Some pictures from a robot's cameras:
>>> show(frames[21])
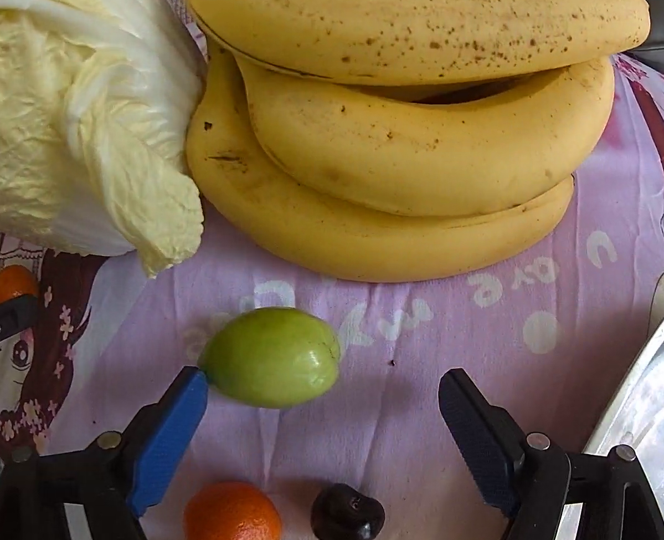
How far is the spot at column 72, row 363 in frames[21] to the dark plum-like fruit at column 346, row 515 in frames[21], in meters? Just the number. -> 0.160
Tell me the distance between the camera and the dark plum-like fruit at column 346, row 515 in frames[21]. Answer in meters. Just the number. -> 0.105
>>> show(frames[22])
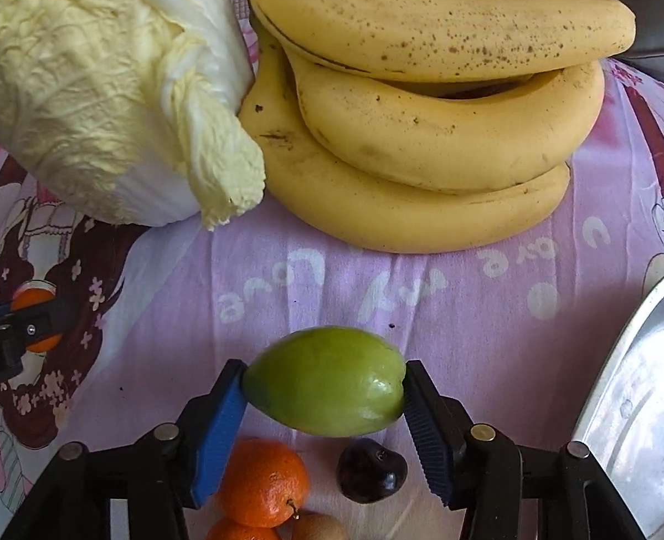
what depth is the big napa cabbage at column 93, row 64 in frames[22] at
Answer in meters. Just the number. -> 0.057
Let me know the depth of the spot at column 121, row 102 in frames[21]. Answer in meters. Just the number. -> 0.062
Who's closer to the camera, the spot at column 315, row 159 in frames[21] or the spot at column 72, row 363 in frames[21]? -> spot at column 315, row 159 in frames[21]
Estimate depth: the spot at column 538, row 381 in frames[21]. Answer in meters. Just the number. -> 0.126
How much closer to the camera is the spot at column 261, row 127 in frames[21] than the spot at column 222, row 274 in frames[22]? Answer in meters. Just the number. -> 0.069
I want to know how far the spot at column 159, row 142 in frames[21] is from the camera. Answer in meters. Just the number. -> 0.093
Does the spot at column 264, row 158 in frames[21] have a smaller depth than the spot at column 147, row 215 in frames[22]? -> Yes
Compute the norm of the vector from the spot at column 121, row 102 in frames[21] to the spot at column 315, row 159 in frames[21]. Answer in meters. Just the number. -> 0.056
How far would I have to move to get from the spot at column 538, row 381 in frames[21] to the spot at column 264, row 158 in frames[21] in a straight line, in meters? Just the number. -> 0.145
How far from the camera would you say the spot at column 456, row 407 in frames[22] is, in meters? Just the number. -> 0.087
